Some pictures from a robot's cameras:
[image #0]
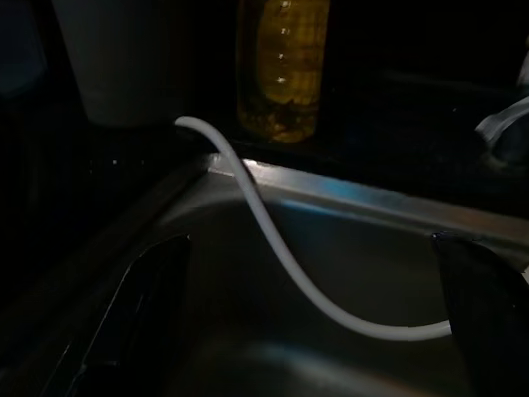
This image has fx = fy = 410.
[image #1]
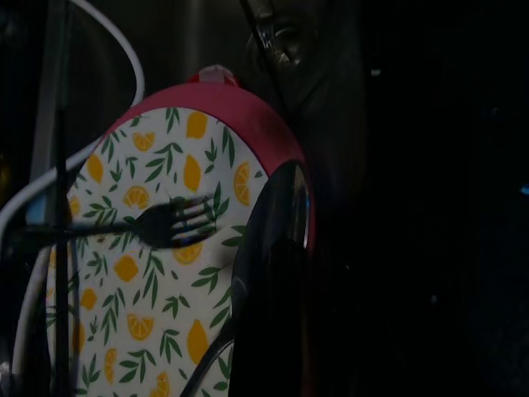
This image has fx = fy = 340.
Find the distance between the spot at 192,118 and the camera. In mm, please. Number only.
166
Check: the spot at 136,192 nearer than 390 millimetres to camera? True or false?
True
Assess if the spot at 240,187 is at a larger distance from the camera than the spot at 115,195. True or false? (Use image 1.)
False
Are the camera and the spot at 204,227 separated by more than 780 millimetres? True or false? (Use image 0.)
False
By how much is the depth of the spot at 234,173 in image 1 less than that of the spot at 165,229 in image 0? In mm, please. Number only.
160
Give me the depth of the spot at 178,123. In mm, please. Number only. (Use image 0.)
372
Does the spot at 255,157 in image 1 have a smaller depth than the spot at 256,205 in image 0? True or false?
True
